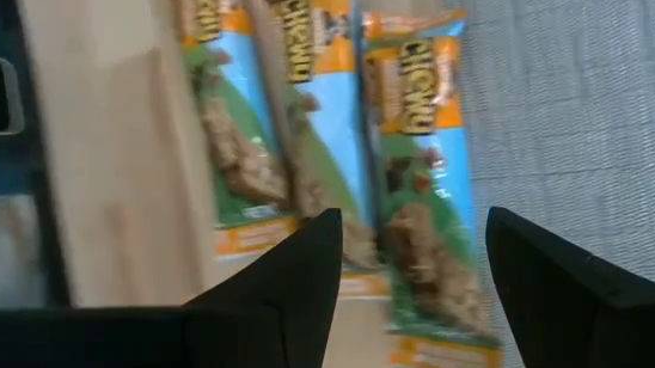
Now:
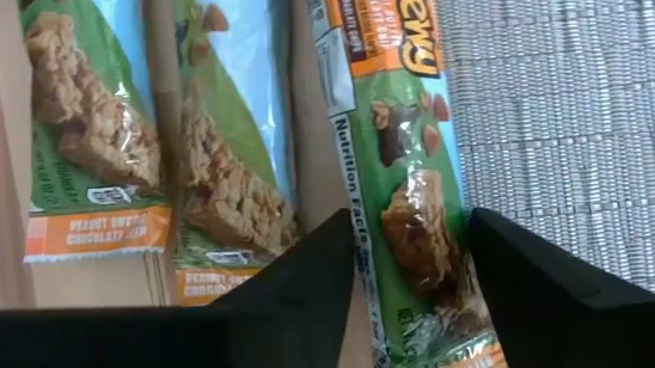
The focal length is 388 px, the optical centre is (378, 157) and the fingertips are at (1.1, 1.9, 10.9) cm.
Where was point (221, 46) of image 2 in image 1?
[316, 121]
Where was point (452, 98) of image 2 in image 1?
[480, 141]
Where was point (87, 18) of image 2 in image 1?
[232, 97]
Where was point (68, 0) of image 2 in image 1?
[220, 87]
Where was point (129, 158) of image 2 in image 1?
[268, 184]
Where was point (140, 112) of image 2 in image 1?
[270, 153]
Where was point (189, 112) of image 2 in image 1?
[299, 167]
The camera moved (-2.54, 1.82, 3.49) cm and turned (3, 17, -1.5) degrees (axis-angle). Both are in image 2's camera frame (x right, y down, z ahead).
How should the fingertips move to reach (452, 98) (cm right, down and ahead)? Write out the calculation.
Match in image 1: (480, 141)
Lens distortion: small
Corrected for the turn = (480, 141) rotated by (-3, -17, 1.5) degrees = (363, 163)
Parallax in x = 363 - 452 = -89 px
Pixels from centre = 363 - 378 = -15 px
Depth = (focal length · move right - pixels from centre · move ahead) / parallax = (388 · (-2.54) - (-15) · 3.49) / (-89) = (-985.52 - (-52.35)) / (-89) = -933.17 / (-89) = 10.5 cm
Right of the camera = (x - centre x) · depth / focal length = (452 - 378) · 10.5 / 388 = 2.0 cm
Down from the camera = (y - centre y) · depth / focal length = (98 - 157) · 10.5 / 388 = -1.6 cm
From the fingertips = (right, down, depth) - fingertips = (2.0, -1.6, 10.5) - (1.1, 1.9, 10.9) = (0.9, -3.5, -0.4) cm
Is that point where the fingertips would close? no
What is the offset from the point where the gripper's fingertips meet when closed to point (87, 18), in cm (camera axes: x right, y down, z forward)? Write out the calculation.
Match in image 1: (232, 97)
Lens distortion: small
Corrected for the turn = (232, 97) rotated by (-3, -17, 1.5) degrees = (83, 103)
Parallax in y = 103 - 18 = 85 px
Pixels from centre = 103 - 157 = -54 px
Depth = (focal length · move down - pixels from centre · move ahead) / parallax = (388 · 1.82 - (-54) · 3.49) / 85 = (706.16 - (-188.46)) / 85 = 894.62 / 85 = 10.5 cm
Right of the camera = (x - centre x) · depth / focal length = (87 - 378) · 10.5 / 388 = -7.9 cm
Down from the camera = (y - centre y) · depth / focal length = (18 - 157) · 10.5 / 388 = -3.8 cm
From the fingertips = (right, down, depth) - fingertips = (-7.9, -3.8, 10.5) - (1.1, 1.9, 10.9) = (-9.0, -5.7, -0.4) cm
Is that point where the fingertips would close? no
